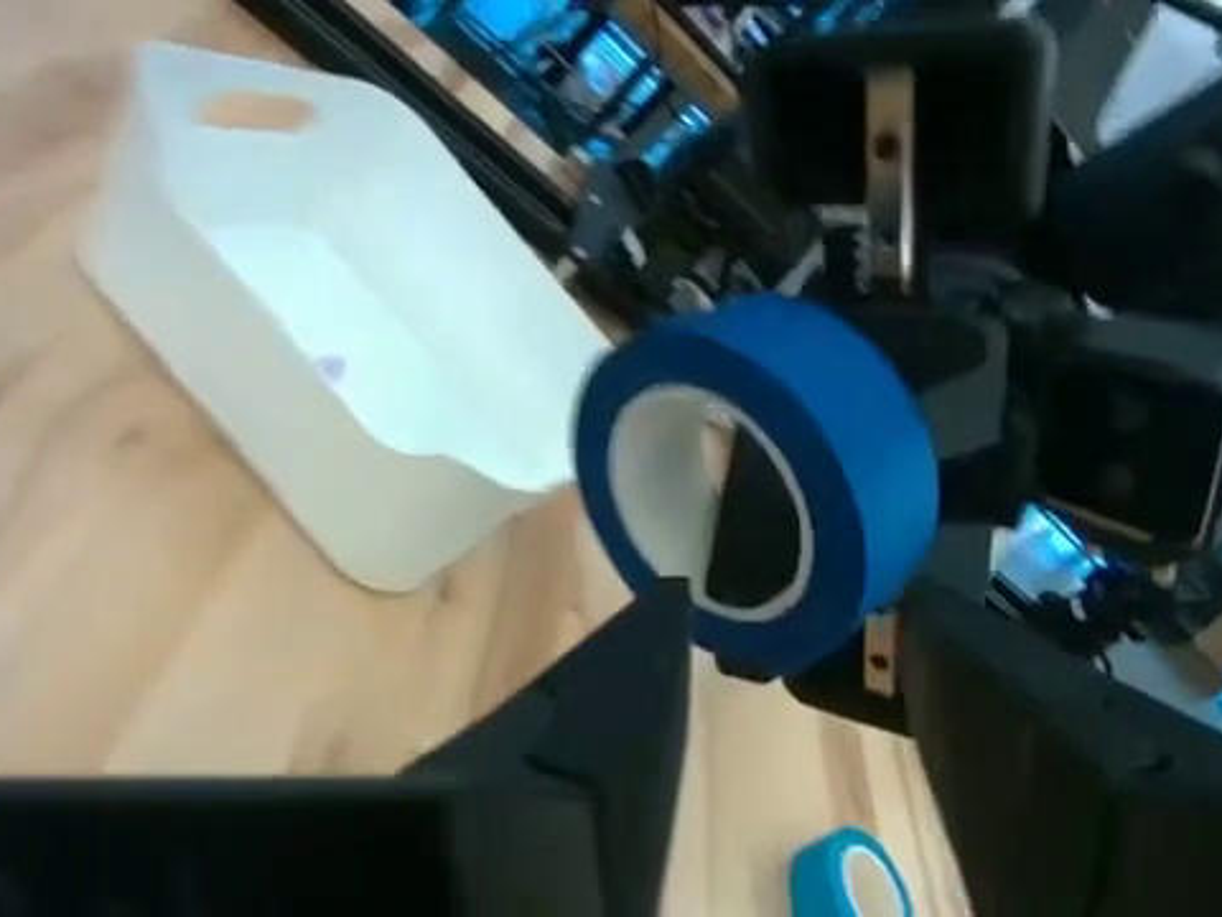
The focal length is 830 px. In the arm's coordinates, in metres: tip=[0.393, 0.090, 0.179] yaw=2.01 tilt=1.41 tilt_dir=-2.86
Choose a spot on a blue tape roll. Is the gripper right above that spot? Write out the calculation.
Blue tape roll: pixel (762, 360)
Spot straight below the gripper: below the image
Offset right in the image ≈ -0.017 m
Offset up in the image ≈ 0.035 m
Image right, in the arm's axes = (cos(yaw), sin(yaw)) = (cos(2.01), sin(2.01)) = (-0.425, 0.905)
Image up, in the arm's axes = (-sin(yaw), cos(yaw)) = (-0.905, -0.425)
Move = offset right × image right + offset up × image up = -0.017 × (-0.425, 0.905) + 0.035 × (-0.905, -0.425) = (-0.024, -0.030) m
Target = tip + move = (0.393, 0.090) + (-0.024, -0.030) = (0.369, 0.060) m
Length of the move = √((-0.024)² + (-0.030)²) = 0.038 m
Lined up (within 0.02 m)? 0.038 ≥ 0.02, so no
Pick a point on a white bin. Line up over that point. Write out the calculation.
White bin: pixel (304, 255)
Spot straight below the gripper: below the image
Offset right in the image ≈ -0.116 m
Offset up in the image ≈ 0.292 m
Image right, in the arm's axes = (cos(yaw), sin(yaw)) = (cos(2.01), sin(2.01)) = (-0.425, 0.905)
Image up, in the arm's axes = (-sin(yaw), cos(yaw)) = (-0.905, -0.425)
Move = offset right × image right + offset up × image up = -0.116 × (-0.425, 0.905) + 0.292 × (-0.905, -0.425) = (-0.215, -0.229) m
Target = tip + move = (0.393, 0.090) + (-0.215, -0.229) = (0.178, -0.139) m
Length of the move = √((-0.215)² + (-0.229)²) = 0.314 m
Already lined up (within 0.02 m)? 0.314 ≥ 0.02, so no
